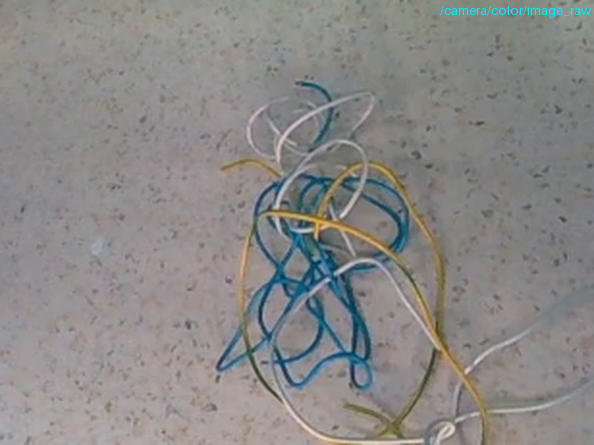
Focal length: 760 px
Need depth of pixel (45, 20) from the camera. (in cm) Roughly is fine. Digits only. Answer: 46
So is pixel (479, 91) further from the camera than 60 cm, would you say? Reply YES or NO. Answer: NO
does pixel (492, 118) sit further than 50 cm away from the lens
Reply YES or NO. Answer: NO
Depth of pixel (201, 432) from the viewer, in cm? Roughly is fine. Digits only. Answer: 32
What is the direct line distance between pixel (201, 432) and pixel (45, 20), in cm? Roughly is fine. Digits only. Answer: 28
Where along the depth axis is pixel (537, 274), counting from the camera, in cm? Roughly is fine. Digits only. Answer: 28
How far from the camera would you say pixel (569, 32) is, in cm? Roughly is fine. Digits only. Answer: 30
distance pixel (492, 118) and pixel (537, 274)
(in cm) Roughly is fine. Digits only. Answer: 7
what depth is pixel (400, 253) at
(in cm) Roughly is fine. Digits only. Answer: 30
